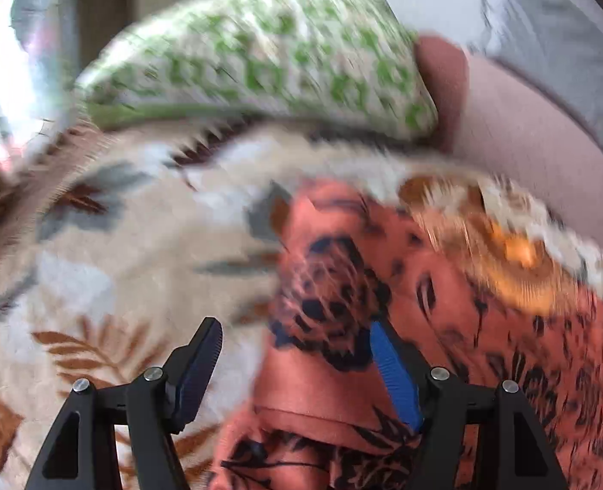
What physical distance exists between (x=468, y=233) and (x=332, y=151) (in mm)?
183

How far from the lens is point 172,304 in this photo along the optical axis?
0.18 metres

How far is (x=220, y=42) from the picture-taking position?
262 millimetres

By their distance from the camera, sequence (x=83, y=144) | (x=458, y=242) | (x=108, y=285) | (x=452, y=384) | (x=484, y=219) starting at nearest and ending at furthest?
1. (x=452, y=384)
2. (x=108, y=285)
3. (x=458, y=242)
4. (x=484, y=219)
5. (x=83, y=144)

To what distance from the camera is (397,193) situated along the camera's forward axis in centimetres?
27.5

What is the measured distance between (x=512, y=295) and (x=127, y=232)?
1.240ft

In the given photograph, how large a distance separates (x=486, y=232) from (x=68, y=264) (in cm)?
43.6

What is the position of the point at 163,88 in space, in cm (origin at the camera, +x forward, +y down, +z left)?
(26.8, -21.0, 18.1)

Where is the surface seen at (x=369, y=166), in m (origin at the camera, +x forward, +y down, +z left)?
(0.300, -0.094, -0.082)

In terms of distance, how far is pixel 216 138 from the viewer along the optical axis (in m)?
0.31

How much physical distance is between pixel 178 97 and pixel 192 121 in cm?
4.2

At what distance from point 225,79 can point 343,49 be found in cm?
15.4

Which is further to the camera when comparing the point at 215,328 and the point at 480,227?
the point at 480,227

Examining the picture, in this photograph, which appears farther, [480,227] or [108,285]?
[480,227]

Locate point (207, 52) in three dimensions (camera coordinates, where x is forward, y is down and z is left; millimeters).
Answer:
(262, -256, 122)

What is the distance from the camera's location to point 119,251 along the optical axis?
20.2 centimetres

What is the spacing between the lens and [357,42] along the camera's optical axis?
0.27 meters

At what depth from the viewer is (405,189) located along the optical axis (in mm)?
284

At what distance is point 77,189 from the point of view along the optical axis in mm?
247

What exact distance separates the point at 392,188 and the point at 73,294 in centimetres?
34.8

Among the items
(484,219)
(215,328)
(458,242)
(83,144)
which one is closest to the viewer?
(215,328)

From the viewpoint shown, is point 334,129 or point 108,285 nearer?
point 108,285

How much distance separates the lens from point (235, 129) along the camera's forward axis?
317 mm
